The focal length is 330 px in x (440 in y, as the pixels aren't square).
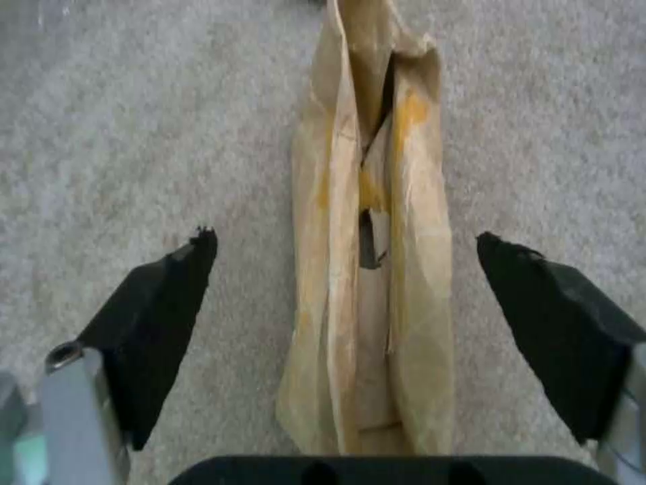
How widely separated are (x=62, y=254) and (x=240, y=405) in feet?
0.394

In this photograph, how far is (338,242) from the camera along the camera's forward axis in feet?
0.442

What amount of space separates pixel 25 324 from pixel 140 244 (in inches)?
2.53

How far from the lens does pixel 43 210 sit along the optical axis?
0.613ft

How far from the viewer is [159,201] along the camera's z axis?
18.8 cm

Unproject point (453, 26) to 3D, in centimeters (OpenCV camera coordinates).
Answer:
(8.9, -11.1, 22.2)

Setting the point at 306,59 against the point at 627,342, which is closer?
the point at 627,342

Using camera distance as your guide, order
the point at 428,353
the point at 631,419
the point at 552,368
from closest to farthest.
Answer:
1. the point at 631,419
2. the point at 552,368
3. the point at 428,353

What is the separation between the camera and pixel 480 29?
221mm

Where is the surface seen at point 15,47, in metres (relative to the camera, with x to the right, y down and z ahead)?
(-0.207, -0.099, 0.218)

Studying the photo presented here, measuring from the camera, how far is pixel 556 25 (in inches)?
8.70

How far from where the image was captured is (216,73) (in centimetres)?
21.1

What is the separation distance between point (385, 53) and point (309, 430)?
0.425 ft

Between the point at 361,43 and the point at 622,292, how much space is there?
17.0cm

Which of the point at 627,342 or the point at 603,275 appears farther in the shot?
the point at 603,275

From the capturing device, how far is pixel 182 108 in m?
0.204

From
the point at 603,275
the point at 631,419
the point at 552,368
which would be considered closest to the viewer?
the point at 631,419

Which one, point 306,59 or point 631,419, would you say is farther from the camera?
point 306,59

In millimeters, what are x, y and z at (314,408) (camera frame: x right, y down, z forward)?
(-4, 51, 134)

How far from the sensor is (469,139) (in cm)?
19.9

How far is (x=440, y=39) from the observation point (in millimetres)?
219

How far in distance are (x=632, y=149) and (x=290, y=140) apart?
0.207m

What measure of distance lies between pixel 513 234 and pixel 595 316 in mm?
116
